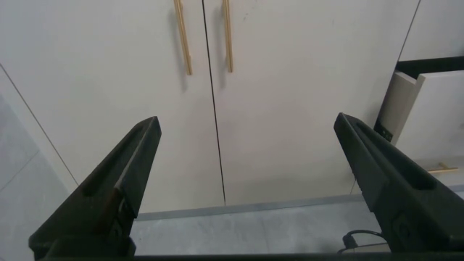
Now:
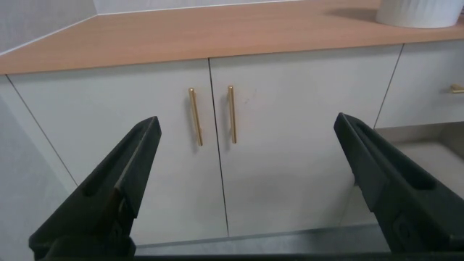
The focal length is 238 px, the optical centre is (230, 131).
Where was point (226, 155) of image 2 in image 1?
[221, 95]
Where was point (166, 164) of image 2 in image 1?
[151, 105]
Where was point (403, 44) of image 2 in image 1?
out of view
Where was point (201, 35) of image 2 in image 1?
out of view
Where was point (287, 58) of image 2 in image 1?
out of view
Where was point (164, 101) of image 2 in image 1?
[145, 14]
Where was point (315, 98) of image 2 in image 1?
[327, 16]
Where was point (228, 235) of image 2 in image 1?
[224, 204]
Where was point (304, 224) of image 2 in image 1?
[311, 191]
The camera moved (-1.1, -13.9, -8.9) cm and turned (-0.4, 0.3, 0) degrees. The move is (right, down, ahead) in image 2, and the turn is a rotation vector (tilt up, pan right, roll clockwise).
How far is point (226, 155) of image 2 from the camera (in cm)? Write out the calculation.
Same point in image 1: (221, 95)
Lens distortion: small
With the camera's turn undone = (221, 95) rotated by (0.4, -0.3, 0) degrees = (220, 93)
Shift in y = 93 - 155 = -62 px
Pixels from centre = 93 - 131 = -38 px
Depth = (focal length · move down - pixels from centre · move ahead) / shift = (238 · (-13.9) - (-38) · (-8.9)) / (-62) = (-3308.2 - 338.2) / (-62) = -3646.4 / (-62) = 58.8 cm
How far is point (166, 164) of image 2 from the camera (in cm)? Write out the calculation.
Same point in image 1: (151, 105)
Lens distortion: small
With the camera's turn undone = (151, 105) rotated by (0.4, -0.3, 0) degrees = (150, 103)
Shift in y = 103 - 164 = -61 px
Pixels from centre = 103 - 131 = -28 px
Depth = (focal length · move down - pixels from centre · move ahead) / shift = (238 · (-13.9) - (-28) · (-8.9)) / (-61) = (-3308.2 - 249.2) / (-61) = -3557.4 / (-61) = 58.3 cm
